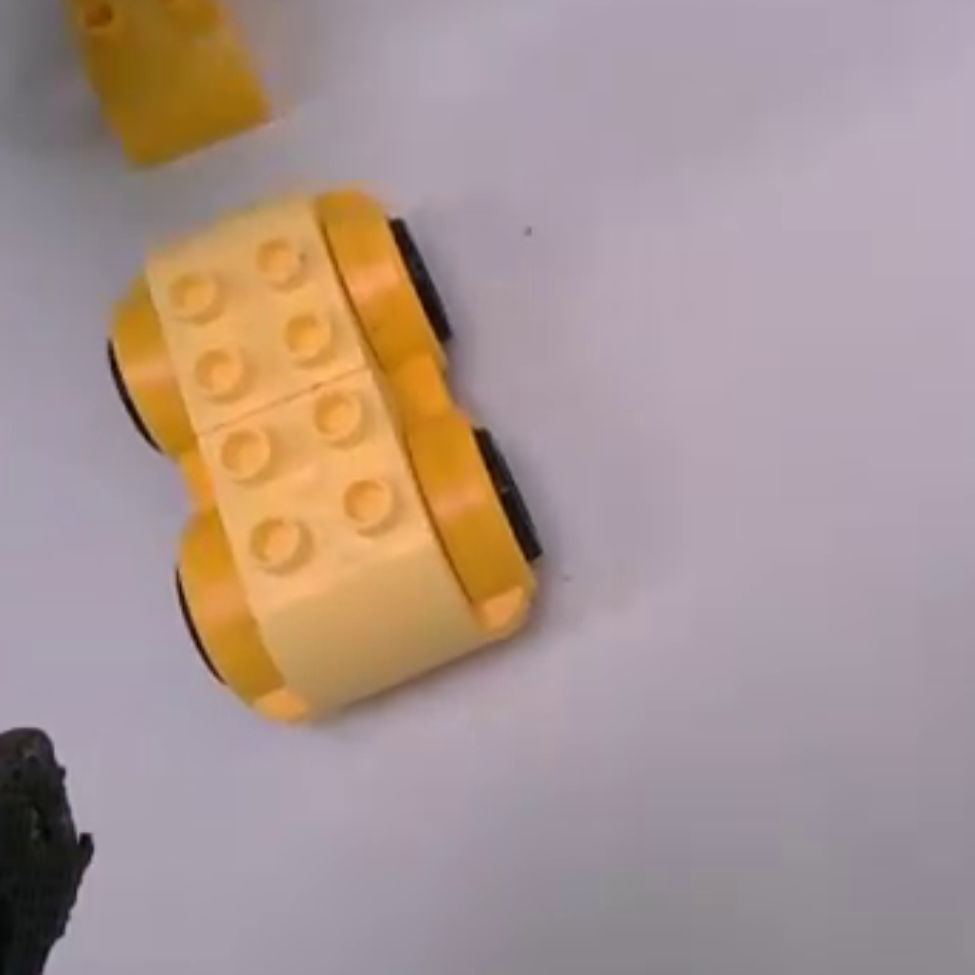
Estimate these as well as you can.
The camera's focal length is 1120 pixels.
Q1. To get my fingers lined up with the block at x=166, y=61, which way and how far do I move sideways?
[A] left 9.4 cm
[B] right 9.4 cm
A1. A

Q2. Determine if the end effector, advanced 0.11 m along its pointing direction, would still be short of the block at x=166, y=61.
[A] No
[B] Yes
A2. B

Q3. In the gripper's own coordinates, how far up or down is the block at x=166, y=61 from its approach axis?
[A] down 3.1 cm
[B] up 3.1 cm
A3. B

